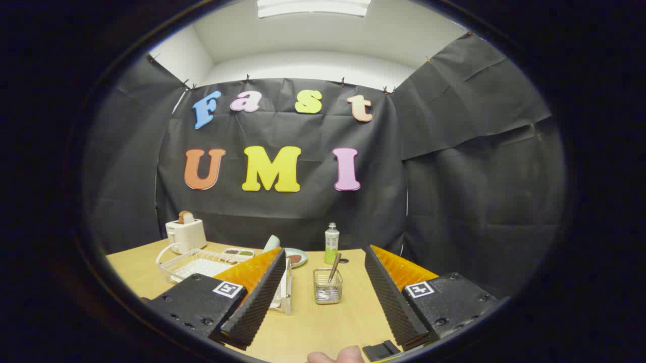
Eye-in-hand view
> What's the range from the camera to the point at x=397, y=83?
113.5 cm
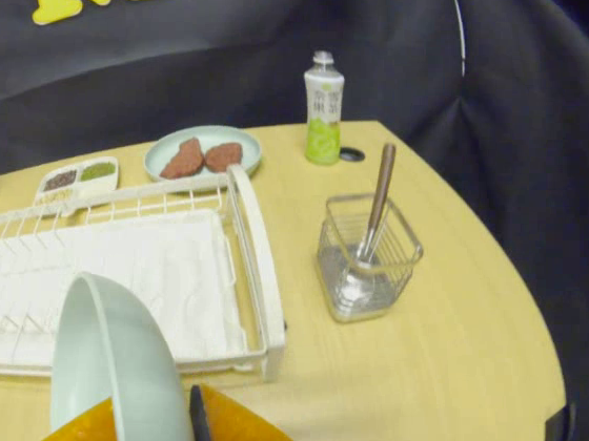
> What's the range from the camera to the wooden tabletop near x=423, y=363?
29.1 cm
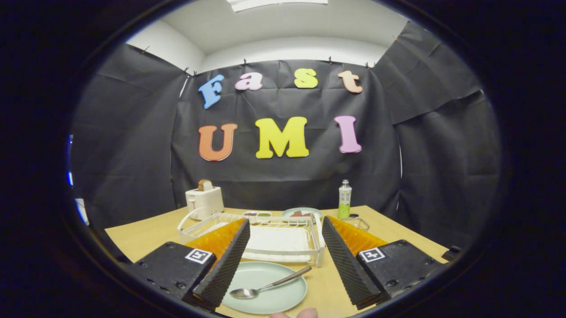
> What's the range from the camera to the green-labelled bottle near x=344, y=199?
60.7 cm
